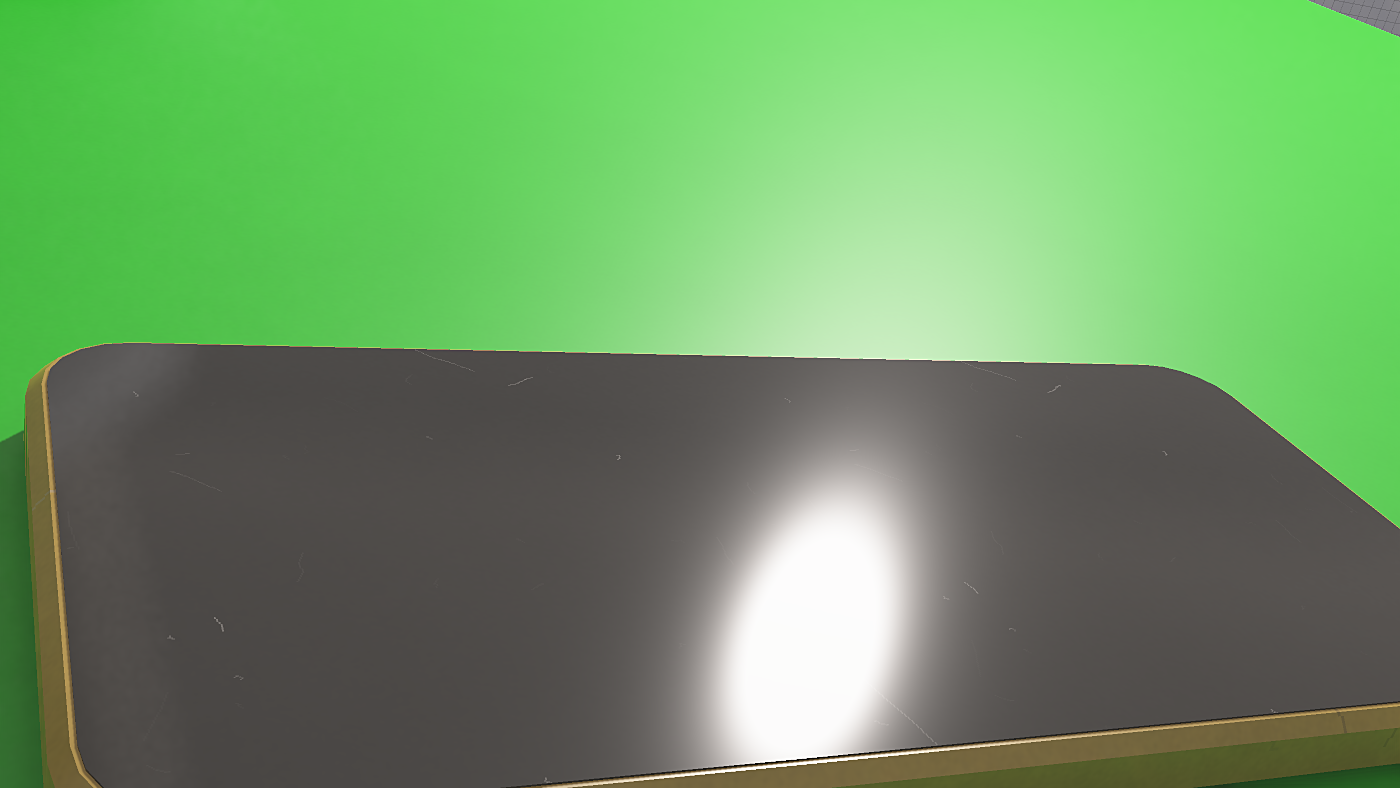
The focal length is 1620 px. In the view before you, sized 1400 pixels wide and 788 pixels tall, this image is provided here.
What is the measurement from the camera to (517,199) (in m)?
0.26

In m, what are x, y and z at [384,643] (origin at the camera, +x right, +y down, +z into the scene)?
(-0.027, 0.021, 0.138)

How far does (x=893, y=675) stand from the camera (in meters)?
0.15

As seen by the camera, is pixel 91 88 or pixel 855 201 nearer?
pixel 91 88

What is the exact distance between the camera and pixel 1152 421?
21.4 centimetres

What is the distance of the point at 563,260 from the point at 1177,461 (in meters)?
0.09

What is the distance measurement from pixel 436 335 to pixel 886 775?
0.10 meters

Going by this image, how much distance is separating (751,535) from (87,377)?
0.230ft

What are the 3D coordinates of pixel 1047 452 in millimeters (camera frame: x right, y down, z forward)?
(43, 7, 199)

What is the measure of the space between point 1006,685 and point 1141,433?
6.8 cm

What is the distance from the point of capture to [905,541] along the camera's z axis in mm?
172

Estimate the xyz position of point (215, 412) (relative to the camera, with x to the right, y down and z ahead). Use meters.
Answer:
(-0.049, 0.002, 0.165)

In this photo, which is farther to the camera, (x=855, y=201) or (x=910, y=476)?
(x=855, y=201)

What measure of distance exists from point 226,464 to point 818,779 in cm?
6.5

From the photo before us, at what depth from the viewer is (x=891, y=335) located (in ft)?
0.80

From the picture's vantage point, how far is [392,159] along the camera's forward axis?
26.2 centimetres

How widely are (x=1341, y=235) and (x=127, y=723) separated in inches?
11.47

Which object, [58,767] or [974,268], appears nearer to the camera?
[58,767]

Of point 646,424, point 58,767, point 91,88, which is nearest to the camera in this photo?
point 58,767

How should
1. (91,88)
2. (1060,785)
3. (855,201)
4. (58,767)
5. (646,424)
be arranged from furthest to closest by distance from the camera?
1. (855,201)
2. (91,88)
3. (646,424)
4. (1060,785)
5. (58,767)

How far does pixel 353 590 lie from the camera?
0.470ft

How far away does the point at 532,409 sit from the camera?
0.18 meters

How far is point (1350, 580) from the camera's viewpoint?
18.6 centimetres
